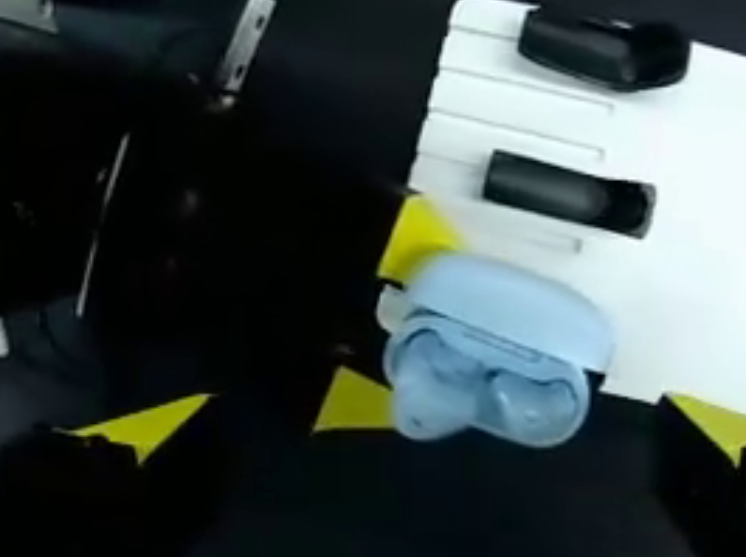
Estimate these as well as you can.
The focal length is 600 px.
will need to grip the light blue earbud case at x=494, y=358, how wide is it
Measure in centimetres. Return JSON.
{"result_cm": 4.8}

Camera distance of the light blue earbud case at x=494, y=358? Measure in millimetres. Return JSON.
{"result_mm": 129}

